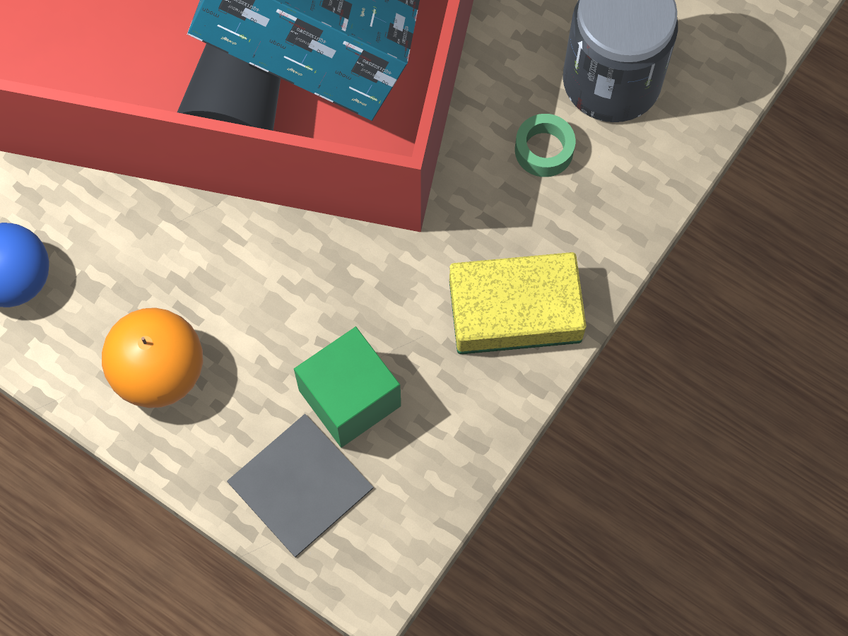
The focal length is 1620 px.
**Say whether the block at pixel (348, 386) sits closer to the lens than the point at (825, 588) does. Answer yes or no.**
Yes.

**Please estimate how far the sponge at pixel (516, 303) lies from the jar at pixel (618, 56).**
0.21m.

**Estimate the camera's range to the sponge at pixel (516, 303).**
1.26m.

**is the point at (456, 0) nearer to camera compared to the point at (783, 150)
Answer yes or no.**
Yes.

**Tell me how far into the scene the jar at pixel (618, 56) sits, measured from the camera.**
1.25m.

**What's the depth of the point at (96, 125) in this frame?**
1.26m.

